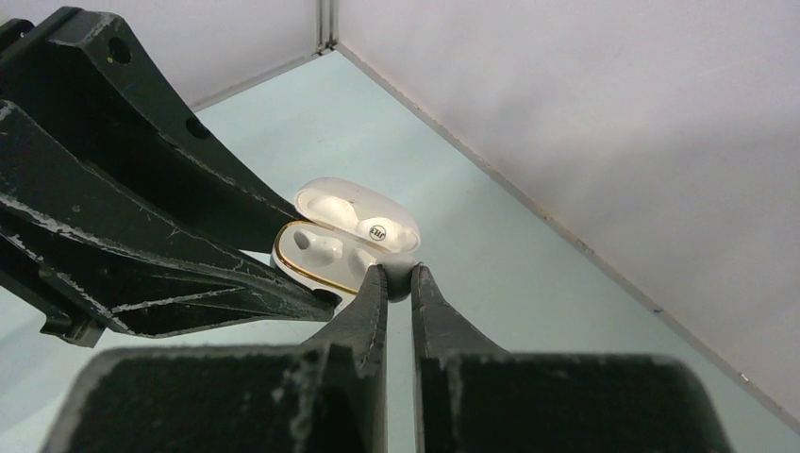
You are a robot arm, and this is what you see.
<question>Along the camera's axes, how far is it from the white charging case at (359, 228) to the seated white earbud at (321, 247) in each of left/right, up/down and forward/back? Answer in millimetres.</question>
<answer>Left: 14 millimetres, down: 7 millimetres, back: 6 millimetres.</answer>
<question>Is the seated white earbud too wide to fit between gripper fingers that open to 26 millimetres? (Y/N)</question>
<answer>N.</answer>
